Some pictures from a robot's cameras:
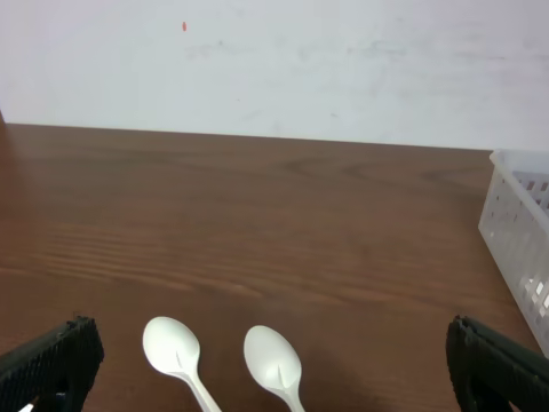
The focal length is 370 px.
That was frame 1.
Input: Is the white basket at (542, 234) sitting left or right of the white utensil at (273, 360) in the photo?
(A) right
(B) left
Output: (A)
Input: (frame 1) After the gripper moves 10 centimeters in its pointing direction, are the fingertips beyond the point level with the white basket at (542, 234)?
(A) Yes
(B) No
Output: (B)
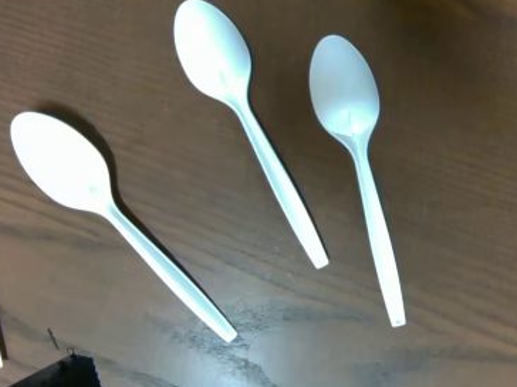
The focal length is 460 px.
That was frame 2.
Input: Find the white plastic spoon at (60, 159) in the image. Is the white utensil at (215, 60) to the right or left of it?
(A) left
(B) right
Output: (B)
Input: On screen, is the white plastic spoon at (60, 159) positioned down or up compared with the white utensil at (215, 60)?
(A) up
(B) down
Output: (B)
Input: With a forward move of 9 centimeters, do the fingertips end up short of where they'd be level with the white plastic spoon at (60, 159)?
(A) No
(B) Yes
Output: (B)
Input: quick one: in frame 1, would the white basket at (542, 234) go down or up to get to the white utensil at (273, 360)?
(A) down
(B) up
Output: (A)
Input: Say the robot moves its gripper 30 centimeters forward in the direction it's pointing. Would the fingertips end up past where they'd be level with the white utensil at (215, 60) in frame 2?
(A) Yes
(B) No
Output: (A)
